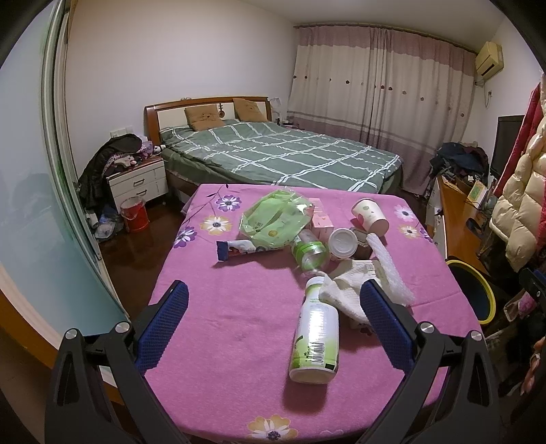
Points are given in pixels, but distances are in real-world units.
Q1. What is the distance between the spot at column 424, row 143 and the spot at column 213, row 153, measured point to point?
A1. around 2.80 m

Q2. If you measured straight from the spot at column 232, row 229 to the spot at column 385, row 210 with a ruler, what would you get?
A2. around 0.43 m

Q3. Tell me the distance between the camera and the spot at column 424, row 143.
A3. around 2.25 m

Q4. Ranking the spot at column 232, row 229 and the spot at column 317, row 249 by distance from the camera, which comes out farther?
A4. the spot at column 232, row 229

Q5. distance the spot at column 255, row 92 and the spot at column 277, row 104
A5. around 0.56 m

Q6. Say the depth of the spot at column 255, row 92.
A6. around 2.73 m

